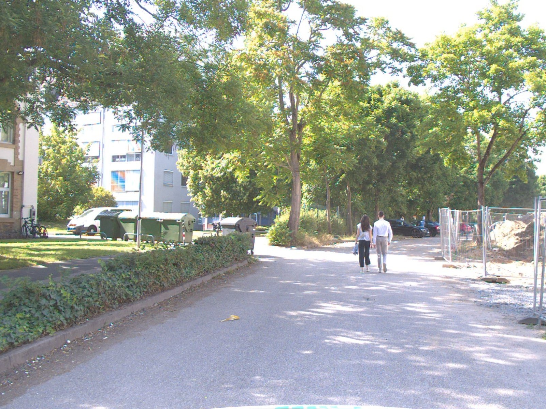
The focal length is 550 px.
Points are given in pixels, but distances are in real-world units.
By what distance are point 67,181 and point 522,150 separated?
34.2 meters

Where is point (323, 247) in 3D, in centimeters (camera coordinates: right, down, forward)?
(244, 201, 2664)

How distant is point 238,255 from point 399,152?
927 inches

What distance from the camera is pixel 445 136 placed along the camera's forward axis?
86.0 ft

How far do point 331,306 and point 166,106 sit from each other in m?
4.37

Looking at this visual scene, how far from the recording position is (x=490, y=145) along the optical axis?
26752mm

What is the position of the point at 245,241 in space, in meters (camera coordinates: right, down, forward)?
(-0.88, 1.12, 17.66)

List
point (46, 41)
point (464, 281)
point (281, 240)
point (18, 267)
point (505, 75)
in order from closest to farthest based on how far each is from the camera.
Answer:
point (46, 41), point (18, 267), point (464, 281), point (505, 75), point (281, 240)

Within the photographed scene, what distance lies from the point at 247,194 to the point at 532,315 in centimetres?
3331

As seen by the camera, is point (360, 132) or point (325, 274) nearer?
point (325, 274)

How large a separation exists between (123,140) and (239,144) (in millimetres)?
43710

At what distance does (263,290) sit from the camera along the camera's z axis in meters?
11.5

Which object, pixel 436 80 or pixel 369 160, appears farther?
pixel 369 160

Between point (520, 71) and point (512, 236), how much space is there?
28.6ft

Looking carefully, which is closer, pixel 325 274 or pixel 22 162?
pixel 325 274

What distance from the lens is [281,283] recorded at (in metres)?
12.7

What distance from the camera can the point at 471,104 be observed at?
24.6m

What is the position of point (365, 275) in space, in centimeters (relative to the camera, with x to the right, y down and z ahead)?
(260, 190, 1535)

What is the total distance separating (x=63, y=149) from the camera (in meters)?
44.6

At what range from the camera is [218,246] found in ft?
46.0

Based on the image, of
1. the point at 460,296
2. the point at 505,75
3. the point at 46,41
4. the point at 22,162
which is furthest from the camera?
the point at 22,162

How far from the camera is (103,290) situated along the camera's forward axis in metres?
7.58

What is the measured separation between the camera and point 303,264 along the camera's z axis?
1776cm
